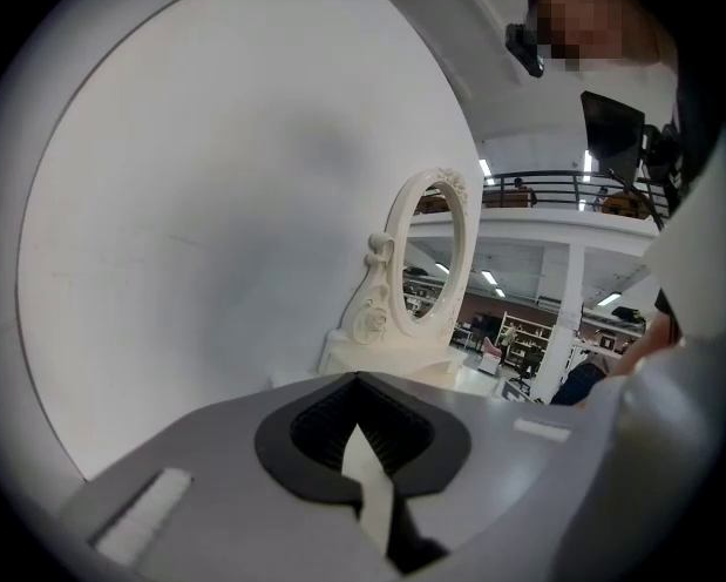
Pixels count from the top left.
At what distance from the camera does the spot at 460,209 appear?
A. 28.3in B. 46.1in
Answer: A.
Estimate the camera's range to the spot at 394,187.
A. 9.8in B. 4.9in C. 19.8in
Answer: C.
Let me check the distance from the spot at 394,187 to the spot at 370,437.
A. 23.3in B. 41.9in
Answer: A.
depth of the spot at 467,318
A. 214.4in B. 104.2in C. 441.2in
Answer: A.
Of the spot at 319,401 and the spot at 297,133, which one is farther from the camera?
A. the spot at 297,133 B. the spot at 319,401
Answer: A.
does the spot at 509,218 exceed 200in in distance from the camera
A. No B. Yes
Answer: A.
From the camera, how far is the spot at 370,437?
A. 7.8in B. 1.6in C. 3.6in D. 16.9in
Answer: C.
